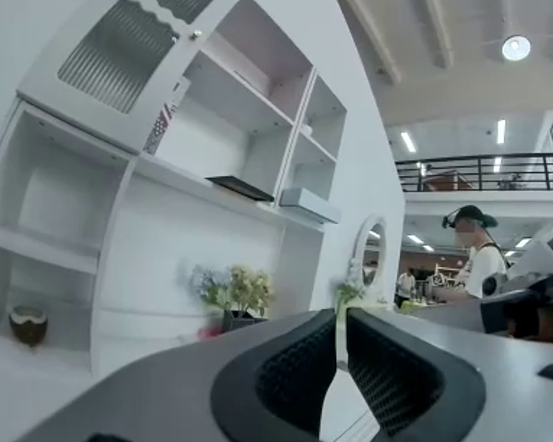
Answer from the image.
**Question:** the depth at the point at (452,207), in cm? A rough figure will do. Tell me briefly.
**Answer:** Along the camera's viewing axis, the point at (452,207) is 325 cm out.

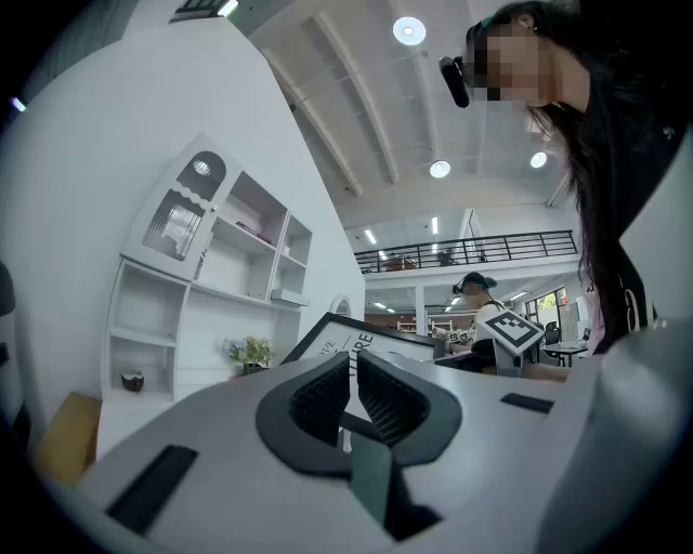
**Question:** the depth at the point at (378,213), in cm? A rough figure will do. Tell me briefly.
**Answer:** Along the camera's viewing axis, the point at (378,213) is 559 cm out.

